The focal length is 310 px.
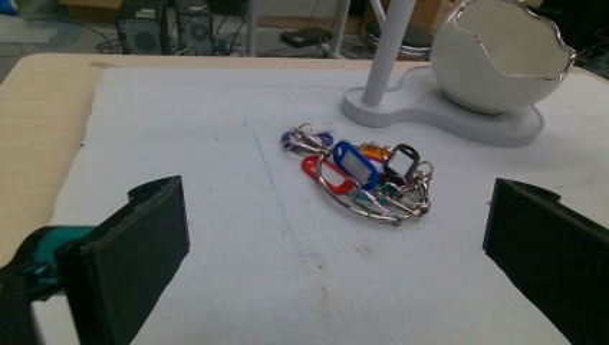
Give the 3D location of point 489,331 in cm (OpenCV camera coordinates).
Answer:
(10.2, 8.8, 17.2)

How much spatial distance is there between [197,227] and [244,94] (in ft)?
0.572

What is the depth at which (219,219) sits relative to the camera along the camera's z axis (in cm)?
20.0

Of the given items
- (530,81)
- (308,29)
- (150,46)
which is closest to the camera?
(530,81)

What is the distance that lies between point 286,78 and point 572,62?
293 millimetres

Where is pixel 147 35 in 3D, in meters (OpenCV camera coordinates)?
(-0.648, -0.565, 1.274)

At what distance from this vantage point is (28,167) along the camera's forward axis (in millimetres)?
233

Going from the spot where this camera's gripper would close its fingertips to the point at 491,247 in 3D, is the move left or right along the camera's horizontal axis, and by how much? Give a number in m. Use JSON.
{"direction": "right", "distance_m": 0.042}

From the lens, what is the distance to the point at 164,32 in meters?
1.330

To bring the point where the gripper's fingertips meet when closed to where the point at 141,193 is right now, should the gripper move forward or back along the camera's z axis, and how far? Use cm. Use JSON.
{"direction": "back", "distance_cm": 4.0}

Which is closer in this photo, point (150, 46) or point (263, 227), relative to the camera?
point (263, 227)

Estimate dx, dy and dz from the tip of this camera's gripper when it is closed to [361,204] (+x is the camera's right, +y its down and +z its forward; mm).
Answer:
(31, 16, 113)

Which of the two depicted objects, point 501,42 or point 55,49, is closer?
point 501,42

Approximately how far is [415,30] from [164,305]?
1.458 m

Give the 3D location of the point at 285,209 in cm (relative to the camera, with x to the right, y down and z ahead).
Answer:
(-1.4, 2.5, 21.5)

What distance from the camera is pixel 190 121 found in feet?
0.896

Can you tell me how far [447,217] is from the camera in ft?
0.767

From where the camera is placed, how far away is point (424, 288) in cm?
18.5

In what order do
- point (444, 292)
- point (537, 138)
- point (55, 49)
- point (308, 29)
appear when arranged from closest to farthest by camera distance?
point (444, 292) < point (537, 138) < point (55, 49) < point (308, 29)

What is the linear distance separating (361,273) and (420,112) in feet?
0.692

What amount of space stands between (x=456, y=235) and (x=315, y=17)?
2407 millimetres

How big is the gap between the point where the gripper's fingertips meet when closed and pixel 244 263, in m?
0.091

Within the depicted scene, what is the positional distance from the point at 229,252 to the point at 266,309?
1.61 inches

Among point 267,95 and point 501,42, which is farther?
point 501,42

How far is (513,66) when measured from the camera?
369 mm

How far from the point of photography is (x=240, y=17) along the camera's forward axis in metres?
2.120

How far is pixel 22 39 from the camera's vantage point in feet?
5.617
